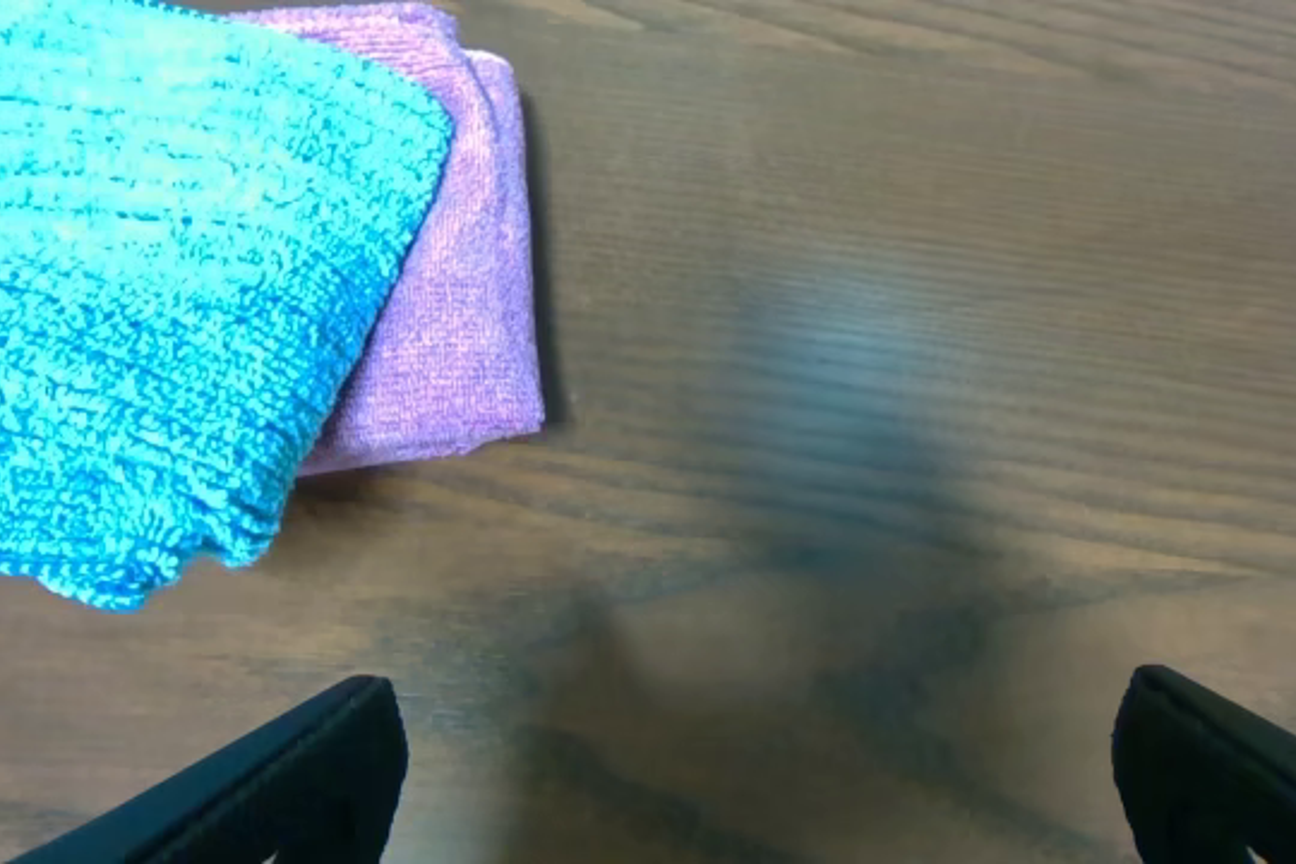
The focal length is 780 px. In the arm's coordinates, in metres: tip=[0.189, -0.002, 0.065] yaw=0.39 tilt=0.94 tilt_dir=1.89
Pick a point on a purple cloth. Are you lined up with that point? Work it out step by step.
Purple cloth: pixel (442, 387)
Spot straight below the gripper: (701, 763)
Error right in the picture ≈ -0.061 m
Error up in the picture ≈ 0.070 m
Picture right, in the arm's axes = (cos(yaw), sin(yaw)) = (cos(0.39), sin(0.39)) = (0.925, 0.380)
Picture up, in the arm's axes = (-sin(yaw), cos(yaw)) = (-0.380, 0.925)
Move = error right × picture right + error up × picture up = -0.061 × (0.925, 0.380) + 0.070 × (-0.380, 0.925) = (-0.083, 0.042) m
Goal = tip + move = (0.189, -0.002) + (-0.083, 0.042) = (0.106, 0.040) m
Length of the move = √((-0.083)² + 0.042²) = 0.093 m
Lined up (within 0.02 m)? 0.093 ≥ 0.02, so no
